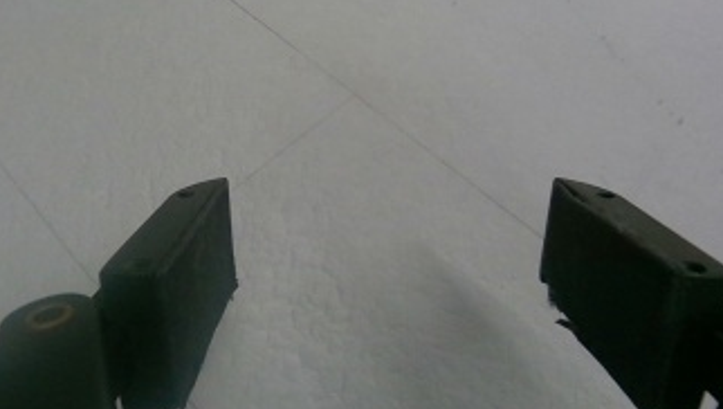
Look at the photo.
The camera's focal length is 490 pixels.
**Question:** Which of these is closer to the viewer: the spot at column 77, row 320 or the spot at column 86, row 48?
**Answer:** The spot at column 77, row 320.

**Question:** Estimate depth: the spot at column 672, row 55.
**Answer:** 0.181 metres.

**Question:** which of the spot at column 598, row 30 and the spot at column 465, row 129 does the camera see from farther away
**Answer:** The spot at column 598, row 30.

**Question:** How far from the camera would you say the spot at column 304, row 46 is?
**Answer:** 0.166 metres.

